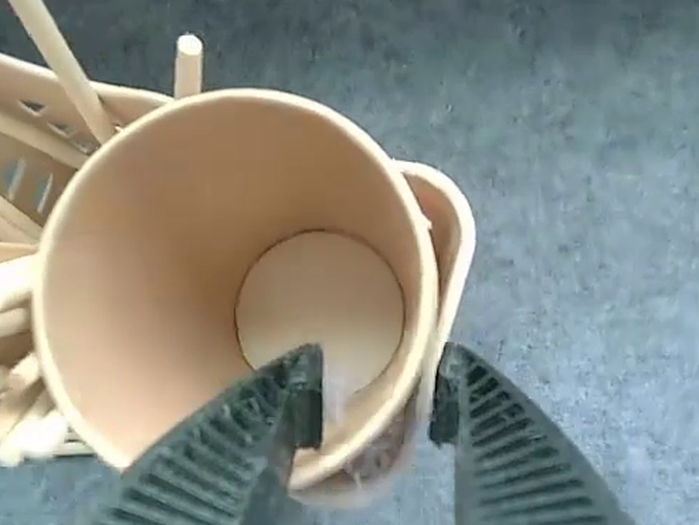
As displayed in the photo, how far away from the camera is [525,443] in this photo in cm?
9.6

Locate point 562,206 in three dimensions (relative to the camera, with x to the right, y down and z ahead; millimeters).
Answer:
(100, -26, 296)

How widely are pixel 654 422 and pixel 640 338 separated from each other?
3.6 cm

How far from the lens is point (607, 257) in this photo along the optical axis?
29.0cm

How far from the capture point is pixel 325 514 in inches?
11.15

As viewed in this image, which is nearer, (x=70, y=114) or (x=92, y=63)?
(x=70, y=114)

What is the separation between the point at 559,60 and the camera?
0.310 meters

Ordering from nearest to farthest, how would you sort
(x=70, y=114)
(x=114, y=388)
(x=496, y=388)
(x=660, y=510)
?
1. (x=496, y=388)
2. (x=114, y=388)
3. (x=70, y=114)
4. (x=660, y=510)

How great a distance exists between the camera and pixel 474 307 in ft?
0.959

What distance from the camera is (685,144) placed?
296 mm

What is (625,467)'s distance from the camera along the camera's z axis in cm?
27.3

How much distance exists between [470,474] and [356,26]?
0.279 metres

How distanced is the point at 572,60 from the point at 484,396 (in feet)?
0.823

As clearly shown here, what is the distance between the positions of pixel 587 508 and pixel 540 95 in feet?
0.847

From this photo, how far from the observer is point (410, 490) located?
28.1 centimetres

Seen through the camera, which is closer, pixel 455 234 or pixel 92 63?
pixel 455 234

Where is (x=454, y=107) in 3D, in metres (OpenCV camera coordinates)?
(0.052, -0.077, 0.311)

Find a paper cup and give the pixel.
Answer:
(151, 256)
